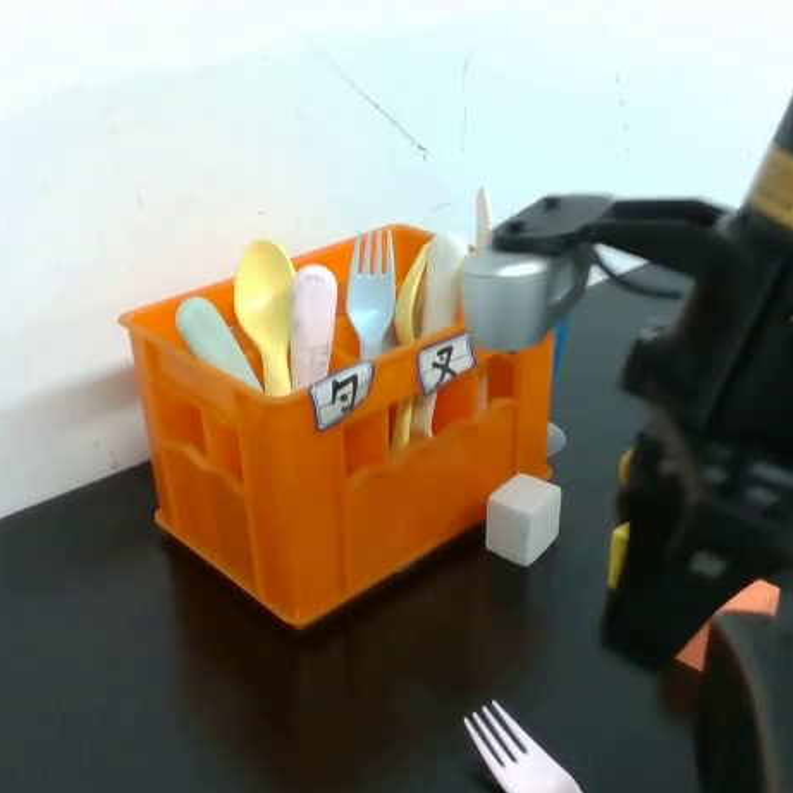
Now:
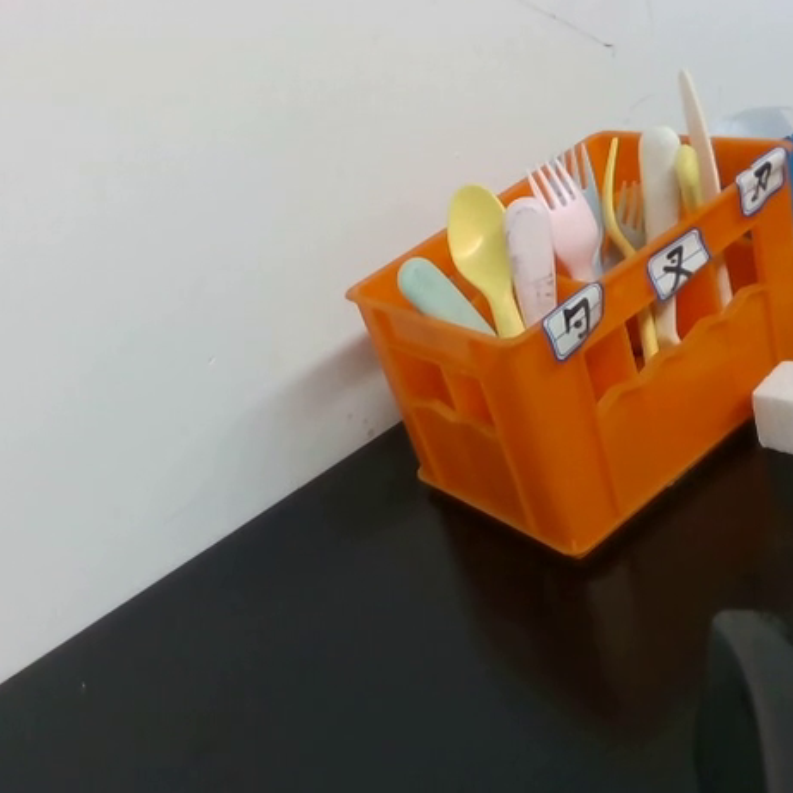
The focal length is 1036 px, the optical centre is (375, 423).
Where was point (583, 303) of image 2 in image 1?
[353, 379]
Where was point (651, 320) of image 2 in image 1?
[410, 410]
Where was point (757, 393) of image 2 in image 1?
[492, 498]
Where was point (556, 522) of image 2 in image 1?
[284, 588]
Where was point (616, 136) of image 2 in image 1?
[412, 231]
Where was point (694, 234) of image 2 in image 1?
[465, 338]
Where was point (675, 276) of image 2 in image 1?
[441, 373]
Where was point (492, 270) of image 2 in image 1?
[272, 328]
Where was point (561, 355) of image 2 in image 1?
[322, 424]
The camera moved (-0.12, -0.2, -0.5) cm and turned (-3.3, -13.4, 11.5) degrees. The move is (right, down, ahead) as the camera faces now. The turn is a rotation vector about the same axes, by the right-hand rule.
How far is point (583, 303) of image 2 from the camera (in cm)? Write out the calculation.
In image 1: (353, 379)
Lens distortion: small
With the camera's turn undone = (353, 379) rotated by (3.3, 13.4, -11.5) degrees = (583, 298)
Shift in y = 298 − 303 = -5 px, too small to triangulate
Estimated depth ≈ 46.9 cm
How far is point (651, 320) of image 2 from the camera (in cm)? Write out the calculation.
In image 1: (410, 410)
Lens distortion: small
With the camera's turn undone = (410, 410) rotated by (3.3, 13.4, -11.5) degrees = (648, 317)
Shift in x = 648 − 651 = -3 px, too small to triangulate
Estimated depth ≈ 51.3 cm
